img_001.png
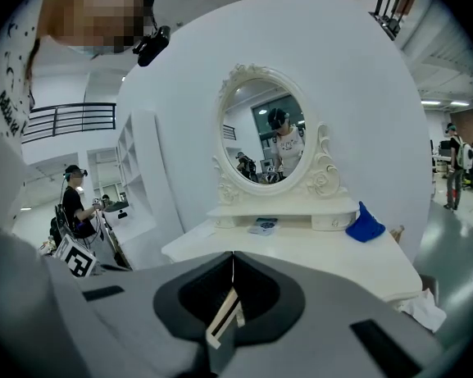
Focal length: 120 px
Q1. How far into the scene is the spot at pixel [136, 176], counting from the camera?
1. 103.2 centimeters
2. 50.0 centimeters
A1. 1.

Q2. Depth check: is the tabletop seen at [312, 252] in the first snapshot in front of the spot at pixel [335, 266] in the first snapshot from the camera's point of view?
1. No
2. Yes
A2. 1.

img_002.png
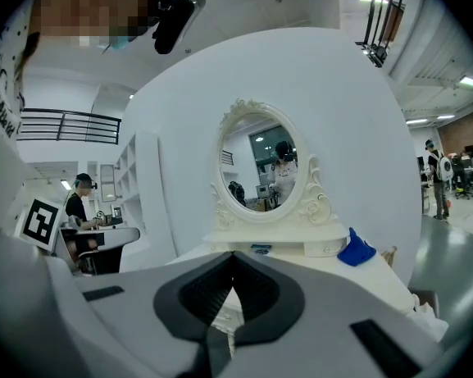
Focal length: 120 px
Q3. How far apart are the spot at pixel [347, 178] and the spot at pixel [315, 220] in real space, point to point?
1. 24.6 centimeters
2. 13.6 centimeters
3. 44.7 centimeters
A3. 1.

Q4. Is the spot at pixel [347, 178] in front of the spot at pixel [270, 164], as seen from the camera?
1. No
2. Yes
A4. 2.

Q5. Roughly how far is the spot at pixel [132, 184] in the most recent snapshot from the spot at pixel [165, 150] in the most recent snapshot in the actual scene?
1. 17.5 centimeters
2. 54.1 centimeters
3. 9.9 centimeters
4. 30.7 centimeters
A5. 2.

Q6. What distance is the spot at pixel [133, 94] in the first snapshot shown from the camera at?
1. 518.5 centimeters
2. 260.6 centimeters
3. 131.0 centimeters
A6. 3.

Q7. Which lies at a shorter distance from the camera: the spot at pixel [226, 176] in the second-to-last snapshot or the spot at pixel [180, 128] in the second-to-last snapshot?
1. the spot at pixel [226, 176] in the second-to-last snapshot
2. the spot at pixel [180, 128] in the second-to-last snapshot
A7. 1.

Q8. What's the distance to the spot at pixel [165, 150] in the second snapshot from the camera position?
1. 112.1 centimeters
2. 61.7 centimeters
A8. 1.

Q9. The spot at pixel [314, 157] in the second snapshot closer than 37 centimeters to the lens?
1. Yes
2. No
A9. 2.

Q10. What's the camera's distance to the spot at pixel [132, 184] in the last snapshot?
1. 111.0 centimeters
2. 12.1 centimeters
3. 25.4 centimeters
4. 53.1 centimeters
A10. 1.

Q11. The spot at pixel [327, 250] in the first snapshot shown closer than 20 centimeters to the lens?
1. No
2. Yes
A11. 1.

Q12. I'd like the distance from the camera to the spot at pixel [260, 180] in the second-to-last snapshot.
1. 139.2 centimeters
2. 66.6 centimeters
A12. 2.

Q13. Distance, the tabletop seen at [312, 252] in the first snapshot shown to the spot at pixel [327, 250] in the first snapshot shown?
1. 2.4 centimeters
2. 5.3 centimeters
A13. 2.

